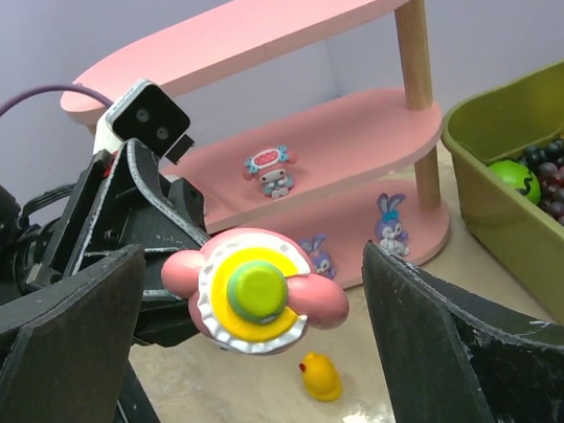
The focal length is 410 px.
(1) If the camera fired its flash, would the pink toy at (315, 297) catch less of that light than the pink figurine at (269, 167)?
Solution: no
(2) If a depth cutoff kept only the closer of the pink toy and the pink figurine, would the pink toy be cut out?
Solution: no
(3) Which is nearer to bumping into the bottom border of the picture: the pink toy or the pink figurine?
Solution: the pink toy
